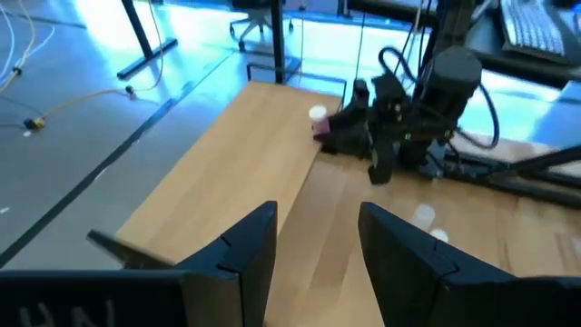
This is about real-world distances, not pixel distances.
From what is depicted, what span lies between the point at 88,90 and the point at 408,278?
9.859 ft

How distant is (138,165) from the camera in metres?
1.830

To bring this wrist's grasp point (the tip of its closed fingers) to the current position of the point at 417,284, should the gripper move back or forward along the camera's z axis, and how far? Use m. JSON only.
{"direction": "back", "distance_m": 0.045}

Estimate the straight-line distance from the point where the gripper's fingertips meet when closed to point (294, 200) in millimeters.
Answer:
293

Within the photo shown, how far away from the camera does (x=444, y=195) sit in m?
0.576

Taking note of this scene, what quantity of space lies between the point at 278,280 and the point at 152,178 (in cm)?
152.8

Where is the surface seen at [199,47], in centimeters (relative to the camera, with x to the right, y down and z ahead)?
(-94.1, -119.1, 293.6)

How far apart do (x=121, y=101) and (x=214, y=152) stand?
2.289m

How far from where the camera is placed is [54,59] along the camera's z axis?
280.3 centimetres

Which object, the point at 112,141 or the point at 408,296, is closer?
the point at 408,296

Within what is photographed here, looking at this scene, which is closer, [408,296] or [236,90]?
[408,296]

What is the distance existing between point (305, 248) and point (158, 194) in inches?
9.98

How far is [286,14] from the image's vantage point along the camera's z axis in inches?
125.71

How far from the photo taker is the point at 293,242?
517 millimetres

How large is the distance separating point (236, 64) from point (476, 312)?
9.357ft

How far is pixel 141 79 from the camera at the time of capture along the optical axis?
254.0cm

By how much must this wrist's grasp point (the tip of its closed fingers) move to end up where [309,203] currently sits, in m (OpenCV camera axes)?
(0.021, 0.053, 0.465)

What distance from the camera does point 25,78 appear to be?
258.0cm

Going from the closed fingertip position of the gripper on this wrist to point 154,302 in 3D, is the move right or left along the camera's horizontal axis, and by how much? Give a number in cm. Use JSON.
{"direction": "left", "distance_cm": 2.7}

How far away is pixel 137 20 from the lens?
2515 millimetres

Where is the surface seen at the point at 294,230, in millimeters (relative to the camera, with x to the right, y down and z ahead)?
(3, 116, 534)

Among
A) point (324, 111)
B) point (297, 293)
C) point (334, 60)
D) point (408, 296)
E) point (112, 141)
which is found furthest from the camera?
point (334, 60)

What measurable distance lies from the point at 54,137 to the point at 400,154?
2.370 m

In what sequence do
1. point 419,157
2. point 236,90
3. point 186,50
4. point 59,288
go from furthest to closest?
point 186,50, point 236,90, point 419,157, point 59,288

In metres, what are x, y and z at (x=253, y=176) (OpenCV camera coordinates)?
(-0.058, 0.015, 0.432)

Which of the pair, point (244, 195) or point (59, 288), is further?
point (244, 195)

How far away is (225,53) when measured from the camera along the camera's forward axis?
9.295 feet
